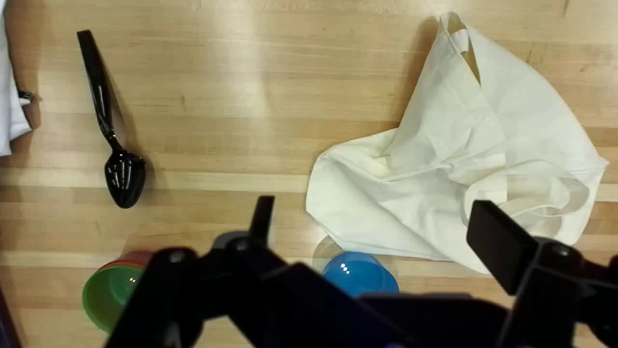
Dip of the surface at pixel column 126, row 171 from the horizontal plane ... 12°
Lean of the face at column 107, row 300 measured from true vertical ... 19°
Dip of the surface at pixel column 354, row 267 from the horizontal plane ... 2°
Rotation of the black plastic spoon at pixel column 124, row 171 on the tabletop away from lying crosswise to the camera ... 85°
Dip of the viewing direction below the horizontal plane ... 71°
